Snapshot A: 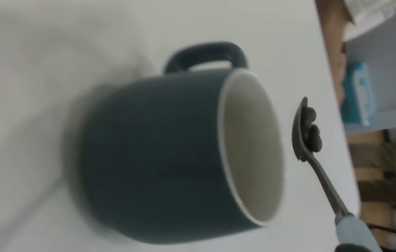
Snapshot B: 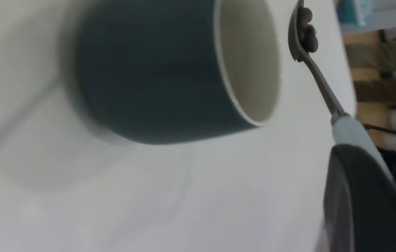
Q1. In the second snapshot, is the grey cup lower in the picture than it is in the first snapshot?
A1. no

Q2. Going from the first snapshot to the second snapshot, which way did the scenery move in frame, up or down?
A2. up

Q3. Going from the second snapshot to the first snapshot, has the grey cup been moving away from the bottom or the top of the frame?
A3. the top

